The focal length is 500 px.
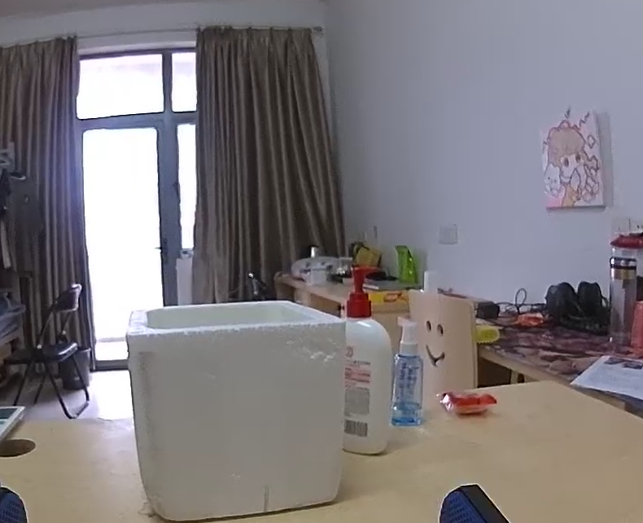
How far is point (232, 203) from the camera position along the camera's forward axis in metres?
3.733

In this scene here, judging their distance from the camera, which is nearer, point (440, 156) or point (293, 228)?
point (440, 156)

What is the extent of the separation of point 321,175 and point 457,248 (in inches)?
72.08

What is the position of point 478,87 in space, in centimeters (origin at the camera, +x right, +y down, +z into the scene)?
(70.1, -76.7, 203.1)

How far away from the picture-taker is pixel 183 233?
383.1 centimetres

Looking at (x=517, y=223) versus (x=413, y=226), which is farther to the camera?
(x=413, y=226)

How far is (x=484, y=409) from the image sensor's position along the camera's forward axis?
0.627m

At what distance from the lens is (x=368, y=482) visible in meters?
0.446

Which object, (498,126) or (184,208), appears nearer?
(498,126)

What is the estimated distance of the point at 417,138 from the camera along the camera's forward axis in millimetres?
2628

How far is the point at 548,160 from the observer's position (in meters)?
1.628

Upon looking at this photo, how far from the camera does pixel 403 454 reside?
51.6 centimetres

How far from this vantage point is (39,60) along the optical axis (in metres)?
3.317

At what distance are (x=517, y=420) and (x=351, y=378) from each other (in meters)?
0.267

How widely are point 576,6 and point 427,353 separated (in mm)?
1256

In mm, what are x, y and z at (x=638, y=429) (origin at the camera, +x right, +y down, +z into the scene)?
(444, 200, 558)

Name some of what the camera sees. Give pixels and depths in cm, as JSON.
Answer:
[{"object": "small red soft packet", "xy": [469, 402], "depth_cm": 63.1}, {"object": "blue spray bottle", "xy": [408, 375], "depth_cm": 60.6}, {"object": "white lotion bottle", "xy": [365, 380], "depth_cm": 50.7}, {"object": "white foam box", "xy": [238, 408], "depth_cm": 36.8}]

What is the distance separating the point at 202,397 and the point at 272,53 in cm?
392.8
